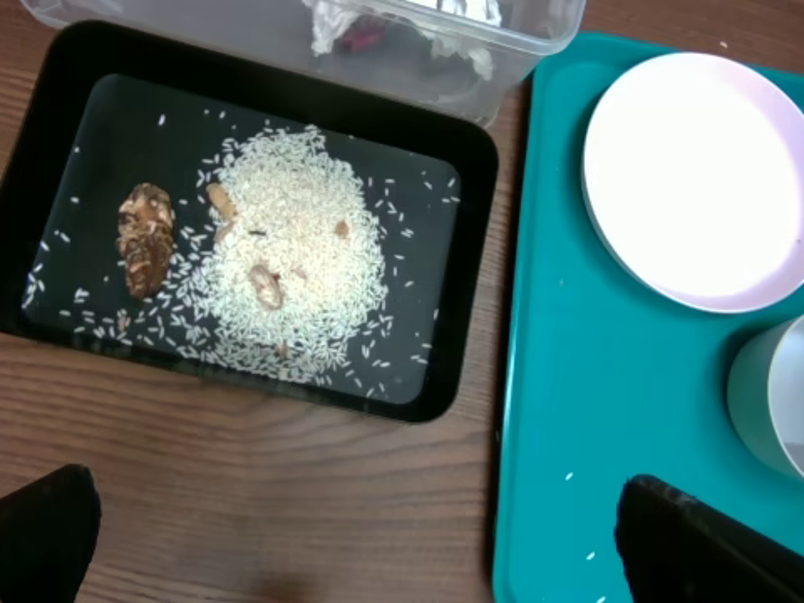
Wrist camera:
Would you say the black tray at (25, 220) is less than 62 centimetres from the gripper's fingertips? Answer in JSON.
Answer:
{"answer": true}
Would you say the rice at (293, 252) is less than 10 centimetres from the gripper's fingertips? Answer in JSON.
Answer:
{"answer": false}
